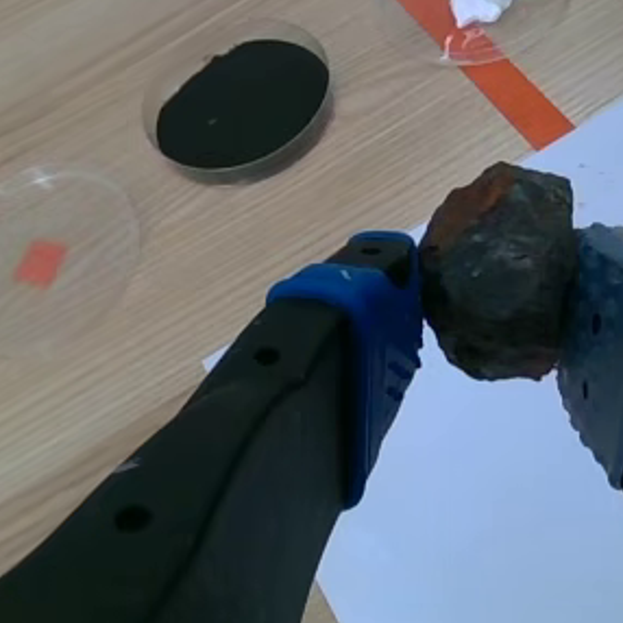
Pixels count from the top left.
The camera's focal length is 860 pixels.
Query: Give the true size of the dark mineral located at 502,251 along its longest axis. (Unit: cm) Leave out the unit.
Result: 3.4
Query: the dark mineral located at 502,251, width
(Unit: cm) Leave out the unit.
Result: 2.3
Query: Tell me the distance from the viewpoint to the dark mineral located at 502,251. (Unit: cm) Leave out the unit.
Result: 12.4
